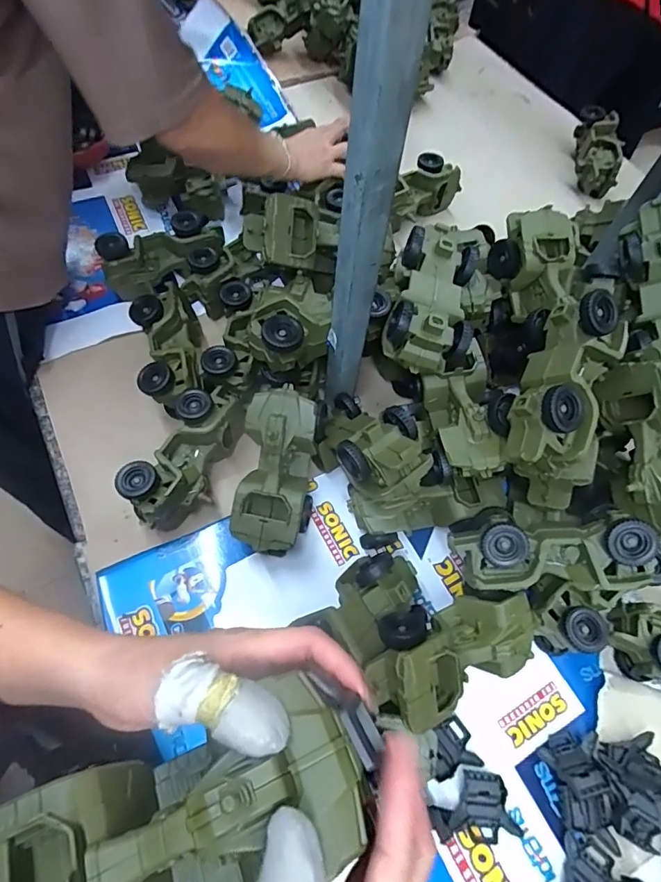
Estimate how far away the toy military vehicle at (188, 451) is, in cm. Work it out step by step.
Opposite edges: (125, 499), (246, 399)
Real size ~ 19.2 cm
Size in the image = sqrt((246 - 125)**2 + (499 - 399)**2) = 157 px
Focal length ~ 480 px
Distance = focal length * real size / size in the image = 480 * 19.2 / 157 = 58.7 cm
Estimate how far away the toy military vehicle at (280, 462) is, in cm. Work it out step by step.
Opposite edges: (289, 388), (264, 553)
Real size ~ 19.0 cm
Size in the image = sqrt((289 - 264)**2 + (553 - 388)**2) = 167 px
Distance = focal length * real size / size in the image = 480 * 19.0 / 167 = 54.6 cm
